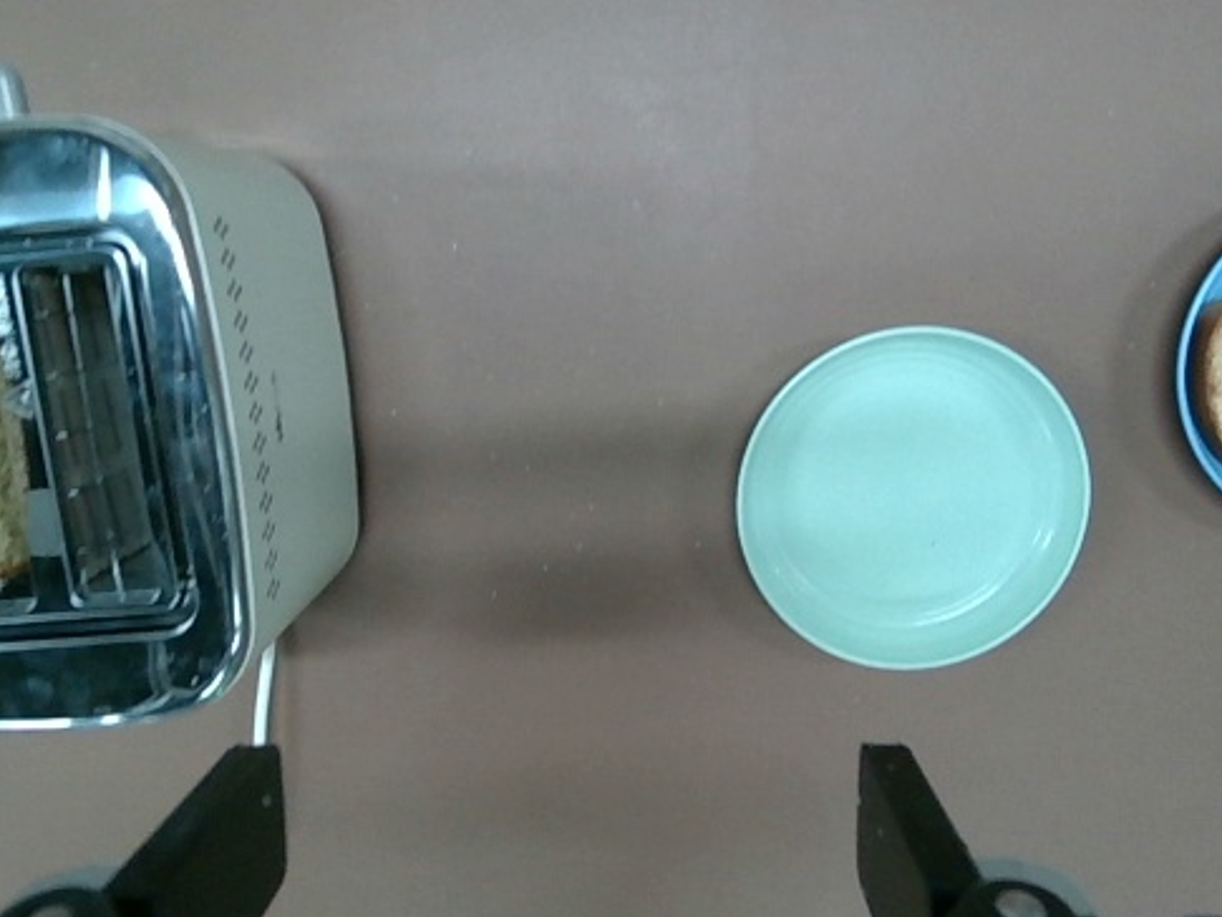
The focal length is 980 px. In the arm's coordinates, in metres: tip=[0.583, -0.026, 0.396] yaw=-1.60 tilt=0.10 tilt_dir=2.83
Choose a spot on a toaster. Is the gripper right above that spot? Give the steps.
Toaster: at (142, 273)
Where the gripper would land: (636, 376)
Error right in the picture ≈ -0.184 m
Error up in the picture ≈ 0.074 m
Picture right, in the arm's axes = (cos(yaw), sin(yaw)) = (cos(-1.60), sin(-1.60)) = (-0.029, -1.000)
Picture up, in the arm's axes = (-sin(yaw), cos(yaw)) = (1.000, -0.029)
Move = error right × picture right + error up × picture up = -0.184 × (-0.029, -1.000) + 0.074 × (1.000, -0.029) = (0.079, 0.182) m
New position = tip + move = (0.583, -0.026) + (0.079, 0.182) = (0.662, 0.156) m
Length of the move = √(0.079² + 0.182²) = 0.198 m
Lined up (within 0.02 m)? 0.198 ≥ 0.02, so no
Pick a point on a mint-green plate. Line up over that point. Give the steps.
Mint-green plate: at (915, 479)
Where the gripper would land: (636, 376)
Error right in the picture ≈ 0.161 m
Error up in the picture ≈ -0.063 m
Picture right, in the arm's axes = (cos(yaw), sin(yaw)) = (cos(-1.60), sin(-1.60)) = (-0.029, -1.000)
Picture up, in the arm's axes = (-sin(yaw), cos(yaw)) = (1.000, -0.029)
Move = error right × picture right + error up × picture up = 0.161 × (-0.029, -1.000) + (-0.063) × (1.000, -0.029) = (-0.068, -0.159) m
New position = tip + move = (0.583, -0.026) + (-0.068, -0.159) = (0.515, -0.185) m
Length of the move = √((-0.068)² + (-0.159)²) = 0.173 m
Lined up before the move (within 0.02 m)? 0.173 ≥ 0.02, so no
